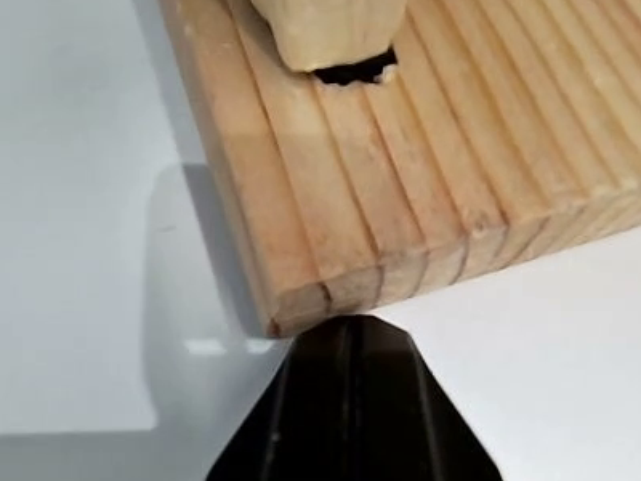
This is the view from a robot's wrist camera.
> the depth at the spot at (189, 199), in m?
Around 0.105 meters.
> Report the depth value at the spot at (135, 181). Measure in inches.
About 4.2 inches from the camera.
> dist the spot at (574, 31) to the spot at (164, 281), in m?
Best guess: 0.100 meters.
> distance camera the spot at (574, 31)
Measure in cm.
It's about 10.6 centimeters away.
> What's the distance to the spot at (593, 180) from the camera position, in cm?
I'd estimate 8.9 centimeters.
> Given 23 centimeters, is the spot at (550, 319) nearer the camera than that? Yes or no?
yes
